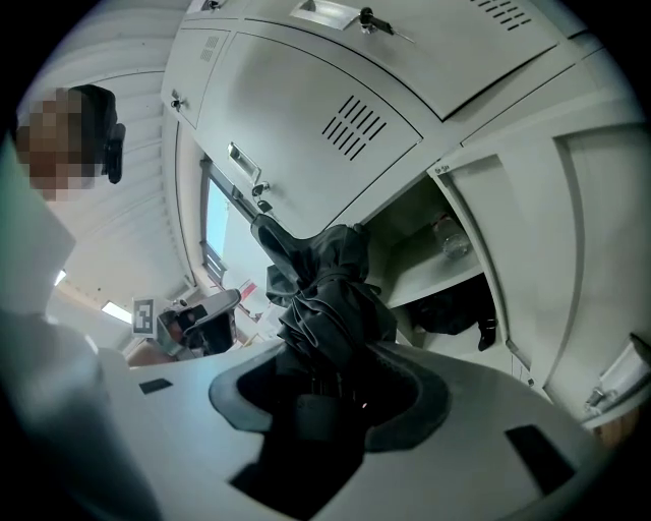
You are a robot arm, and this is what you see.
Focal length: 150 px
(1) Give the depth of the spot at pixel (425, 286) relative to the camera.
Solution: about 32.5 cm
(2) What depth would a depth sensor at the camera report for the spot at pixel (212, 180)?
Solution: about 137.8 cm
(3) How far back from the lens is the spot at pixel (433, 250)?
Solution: about 37.9 cm
